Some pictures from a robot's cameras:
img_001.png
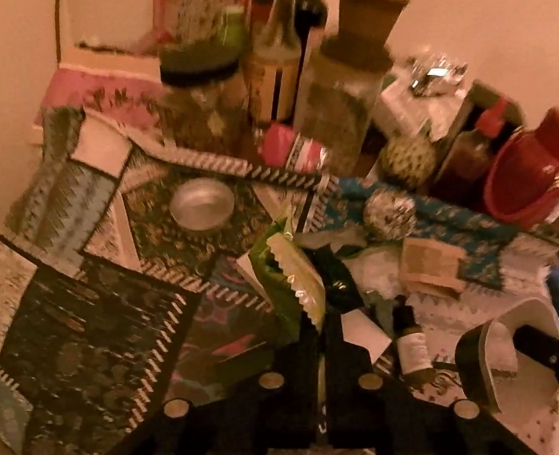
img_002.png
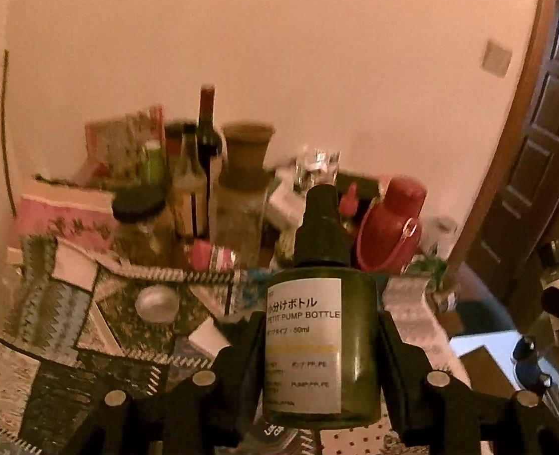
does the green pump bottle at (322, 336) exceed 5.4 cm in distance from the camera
Yes

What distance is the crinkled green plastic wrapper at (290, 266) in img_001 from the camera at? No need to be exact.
Approximately 13 cm

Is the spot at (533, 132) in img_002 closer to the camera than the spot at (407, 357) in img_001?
No

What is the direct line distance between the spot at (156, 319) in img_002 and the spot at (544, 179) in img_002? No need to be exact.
Approximately 171 cm

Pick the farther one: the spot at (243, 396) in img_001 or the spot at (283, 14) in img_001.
The spot at (283, 14) in img_001

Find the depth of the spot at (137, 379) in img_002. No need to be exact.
Approximately 34 cm

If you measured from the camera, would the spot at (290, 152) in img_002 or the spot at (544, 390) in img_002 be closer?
The spot at (290, 152) in img_002

